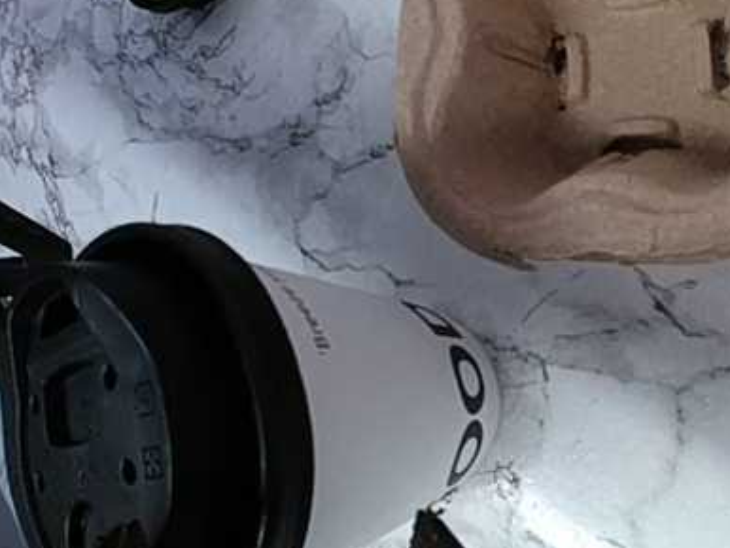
What distance separates the cup at <379, 401> from the camera?
A. 132 mm
B. 93 mm
C. 268 mm
D. 188 mm
A. 132 mm
What distance separates pixel <441, 85> from the camera?
A. 68 mm
B. 101 mm
C. 225 mm
D. 151 mm
D. 151 mm
What distance separates pixel <521, 163> from the camera?
A. 168 mm
B. 263 mm
A. 168 mm
What distance separates pixel <178, 520> from the camera?
A. 61 mm
B. 231 mm
C. 148 mm
D. 95 mm
D. 95 mm
